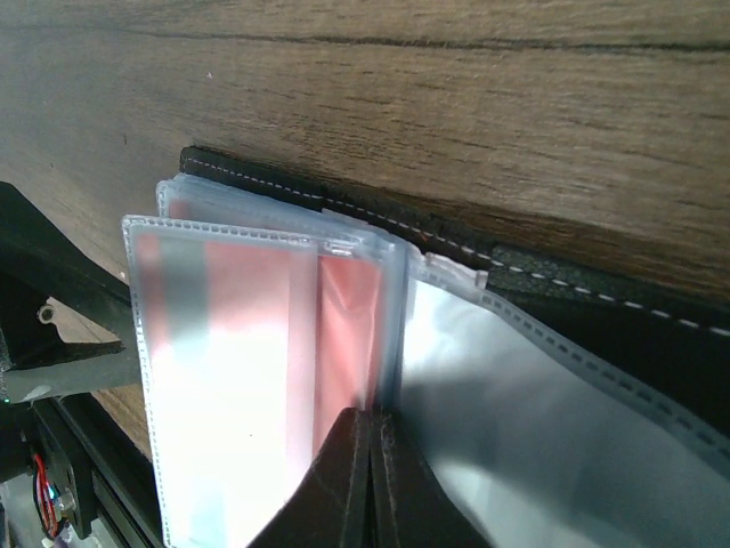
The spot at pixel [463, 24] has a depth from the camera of 7 centimeters.
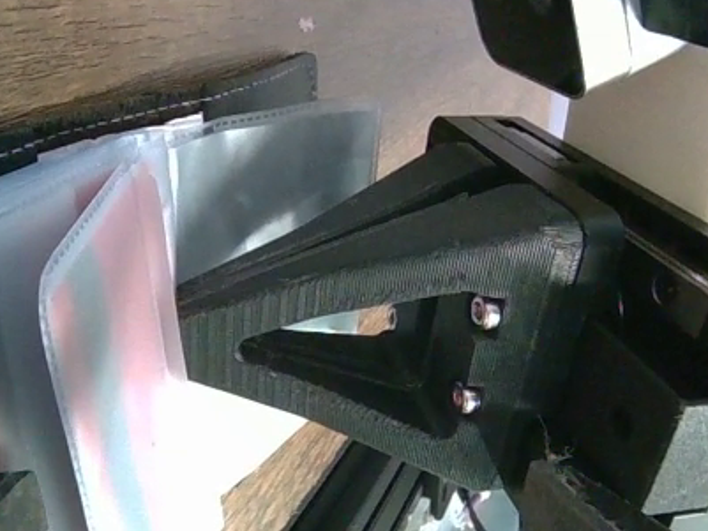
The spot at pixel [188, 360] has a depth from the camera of 13 centimeters.
